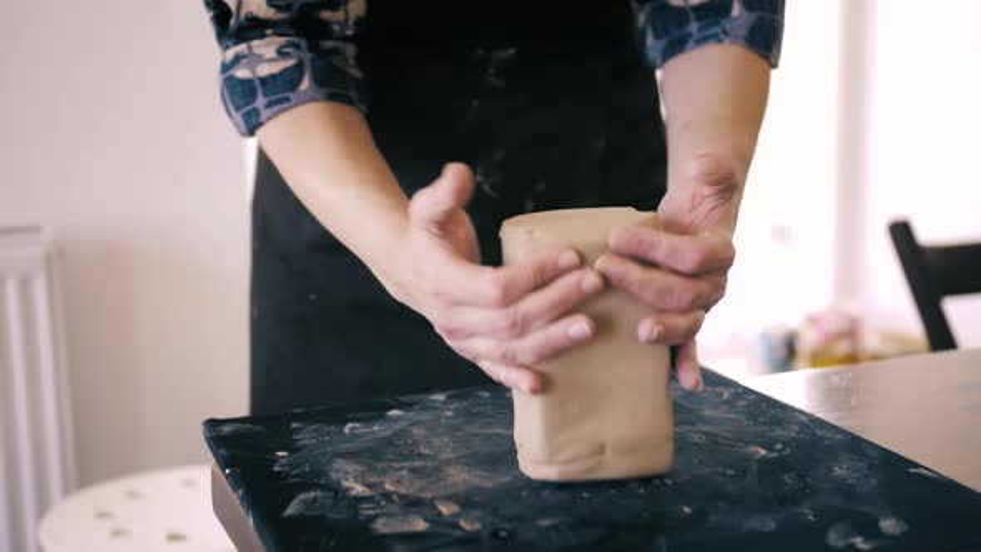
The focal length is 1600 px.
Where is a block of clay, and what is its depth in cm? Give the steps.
Pixel: (594, 374)
Edges: (574, 211), (607, 478)
Size in pixels = √((607 - 574)² + (478 - 211)²) = 269 px
Actual size ≈ 21.0 cm
Depth = focal length · actual size / size in pixels = 1600 · 21.0 / 269 = 124.9 cm
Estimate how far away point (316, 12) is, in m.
1.45
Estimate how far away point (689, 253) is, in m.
1.23
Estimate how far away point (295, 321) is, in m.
1.66
